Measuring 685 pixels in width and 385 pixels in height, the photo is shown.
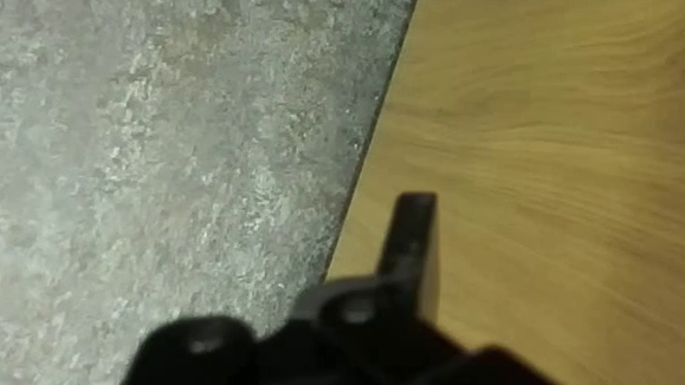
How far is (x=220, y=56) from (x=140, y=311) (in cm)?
24.6

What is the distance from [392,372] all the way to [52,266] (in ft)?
2.558

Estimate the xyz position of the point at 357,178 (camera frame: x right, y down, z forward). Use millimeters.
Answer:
(17, -14, 876)

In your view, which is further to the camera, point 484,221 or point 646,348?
point 484,221

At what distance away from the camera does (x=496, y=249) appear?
456 millimetres

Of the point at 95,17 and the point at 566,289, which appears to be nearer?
the point at 566,289

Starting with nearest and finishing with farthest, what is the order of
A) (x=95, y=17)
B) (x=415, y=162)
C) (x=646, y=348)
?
(x=646, y=348) < (x=415, y=162) < (x=95, y=17)

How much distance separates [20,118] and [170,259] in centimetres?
17.9

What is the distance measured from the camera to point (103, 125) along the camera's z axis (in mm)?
829

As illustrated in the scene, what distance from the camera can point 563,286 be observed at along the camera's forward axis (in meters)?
0.372

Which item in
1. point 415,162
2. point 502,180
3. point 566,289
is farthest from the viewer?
point 415,162

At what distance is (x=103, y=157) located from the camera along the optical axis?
2.732 ft

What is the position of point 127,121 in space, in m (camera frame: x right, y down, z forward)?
(-0.191, -0.067, 0.831)

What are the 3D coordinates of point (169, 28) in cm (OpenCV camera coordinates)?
(-15.5, -15.2, 82.6)

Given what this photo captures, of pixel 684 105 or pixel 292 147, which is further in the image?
pixel 292 147

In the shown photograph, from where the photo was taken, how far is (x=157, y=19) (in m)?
0.824

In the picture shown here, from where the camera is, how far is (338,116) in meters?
0.863

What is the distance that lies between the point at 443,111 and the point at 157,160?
32.9 cm

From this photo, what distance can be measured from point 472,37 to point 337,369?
0.510 m

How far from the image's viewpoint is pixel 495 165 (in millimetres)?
488

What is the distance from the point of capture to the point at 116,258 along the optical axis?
84.6 cm

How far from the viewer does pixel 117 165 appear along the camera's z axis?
2.741 feet

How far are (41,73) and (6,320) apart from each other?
0.717ft
